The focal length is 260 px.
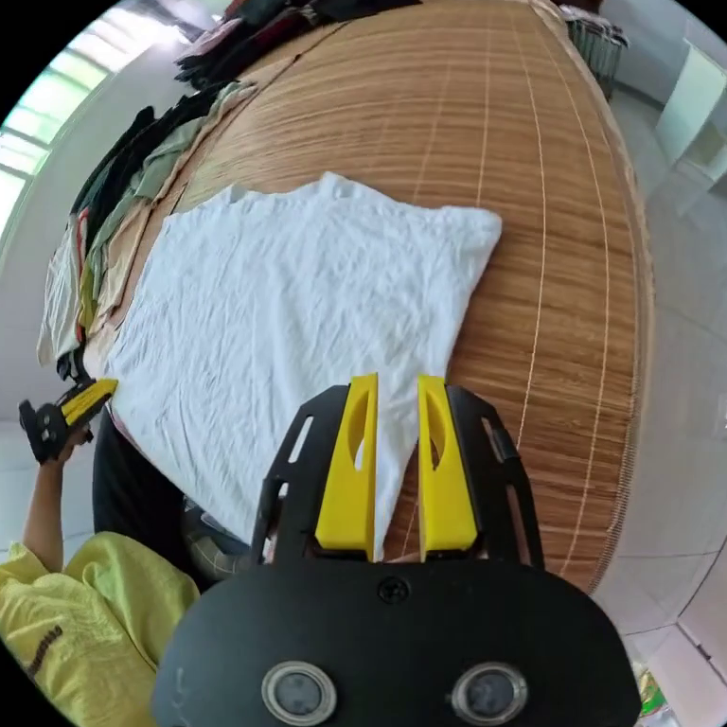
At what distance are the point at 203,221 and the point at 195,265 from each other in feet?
0.350

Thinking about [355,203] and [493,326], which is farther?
[355,203]

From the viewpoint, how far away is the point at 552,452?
0.197m

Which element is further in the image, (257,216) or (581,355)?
(257,216)

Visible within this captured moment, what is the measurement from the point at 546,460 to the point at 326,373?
23.7 centimetres

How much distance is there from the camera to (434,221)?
10.52 inches

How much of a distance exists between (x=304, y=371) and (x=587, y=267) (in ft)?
1.090

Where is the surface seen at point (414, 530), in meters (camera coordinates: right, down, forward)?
(0.045, 0.158, 0.217)

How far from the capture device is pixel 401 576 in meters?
0.043

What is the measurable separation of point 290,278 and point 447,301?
0.201 meters

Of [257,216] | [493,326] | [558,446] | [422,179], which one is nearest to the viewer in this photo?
[558,446]

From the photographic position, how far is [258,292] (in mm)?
343

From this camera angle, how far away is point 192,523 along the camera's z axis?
0.512 metres

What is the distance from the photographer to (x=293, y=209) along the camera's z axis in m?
0.358

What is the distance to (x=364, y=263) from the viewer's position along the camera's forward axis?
0.964ft

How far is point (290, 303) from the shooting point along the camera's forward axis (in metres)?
0.321

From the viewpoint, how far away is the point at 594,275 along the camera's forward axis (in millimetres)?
208

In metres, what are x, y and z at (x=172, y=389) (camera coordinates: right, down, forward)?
(-0.294, 0.032, 0.353)

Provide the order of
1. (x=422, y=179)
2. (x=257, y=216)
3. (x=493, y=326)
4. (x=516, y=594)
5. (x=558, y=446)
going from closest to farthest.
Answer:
(x=516, y=594) < (x=558, y=446) < (x=493, y=326) < (x=422, y=179) < (x=257, y=216)

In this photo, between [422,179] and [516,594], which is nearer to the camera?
[516,594]

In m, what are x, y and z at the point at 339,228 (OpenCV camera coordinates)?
(-0.034, -0.172, 0.320)

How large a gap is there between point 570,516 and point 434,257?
11.54 inches

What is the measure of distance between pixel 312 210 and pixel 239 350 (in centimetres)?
21.4
